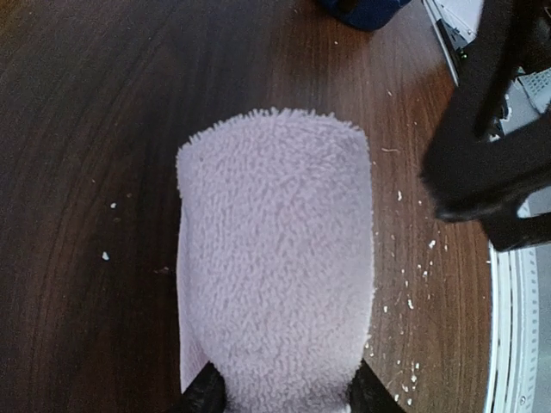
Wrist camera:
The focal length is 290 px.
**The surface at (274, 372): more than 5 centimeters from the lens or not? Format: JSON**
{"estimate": true}

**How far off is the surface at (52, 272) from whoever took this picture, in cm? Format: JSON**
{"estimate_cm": 8.9}

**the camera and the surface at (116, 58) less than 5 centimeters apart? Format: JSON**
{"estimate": false}

